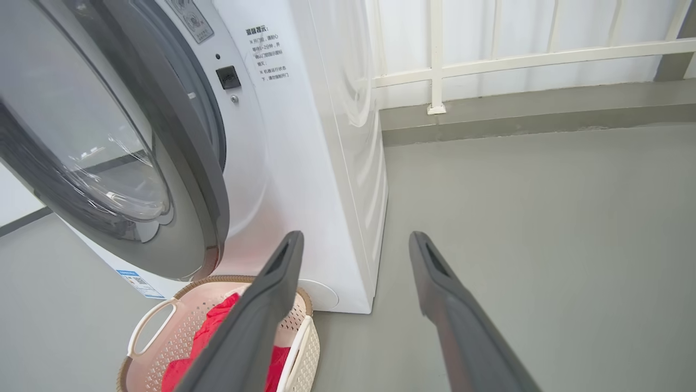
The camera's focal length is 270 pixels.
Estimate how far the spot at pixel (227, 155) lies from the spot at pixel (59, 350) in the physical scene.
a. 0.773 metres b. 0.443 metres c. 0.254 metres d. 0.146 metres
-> a
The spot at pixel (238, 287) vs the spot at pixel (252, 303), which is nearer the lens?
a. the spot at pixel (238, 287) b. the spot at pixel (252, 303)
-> b
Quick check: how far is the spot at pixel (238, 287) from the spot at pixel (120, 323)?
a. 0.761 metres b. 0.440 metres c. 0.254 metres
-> b
